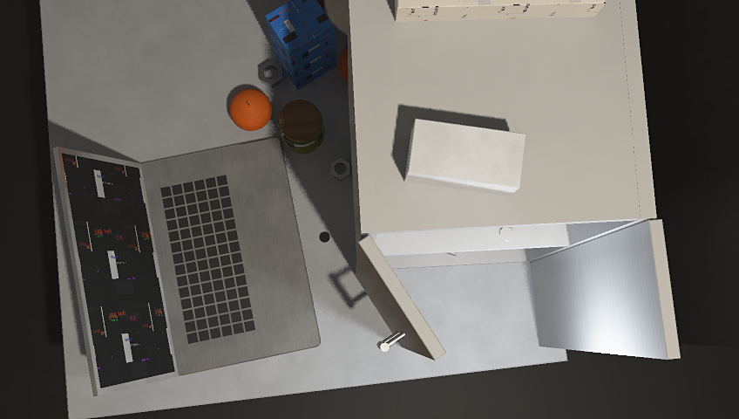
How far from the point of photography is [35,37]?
2143 millimetres

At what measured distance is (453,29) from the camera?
2.930ft

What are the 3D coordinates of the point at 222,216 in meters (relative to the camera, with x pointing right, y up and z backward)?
(-0.245, -0.012, -1.441)

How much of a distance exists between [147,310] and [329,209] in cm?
33.9

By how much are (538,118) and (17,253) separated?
5.170ft

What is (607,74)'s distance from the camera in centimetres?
89.0

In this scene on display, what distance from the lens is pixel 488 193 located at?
86.9 cm

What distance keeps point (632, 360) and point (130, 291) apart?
1.261 meters

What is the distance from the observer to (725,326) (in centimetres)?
146.5

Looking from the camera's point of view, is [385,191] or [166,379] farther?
[166,379]

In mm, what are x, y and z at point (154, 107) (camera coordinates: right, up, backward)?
(-367, 174, -1476)

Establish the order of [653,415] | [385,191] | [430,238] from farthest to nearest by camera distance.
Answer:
[653,415], [430,238], [385,191]

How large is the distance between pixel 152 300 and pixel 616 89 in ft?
2.704

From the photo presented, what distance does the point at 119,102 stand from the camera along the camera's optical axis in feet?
4.843

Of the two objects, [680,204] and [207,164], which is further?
[680,204]

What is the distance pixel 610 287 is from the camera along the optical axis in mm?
1016

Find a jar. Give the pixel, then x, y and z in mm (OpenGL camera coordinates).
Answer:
(301, 127), at (-109, 131, -1374)

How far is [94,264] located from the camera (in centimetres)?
126.0
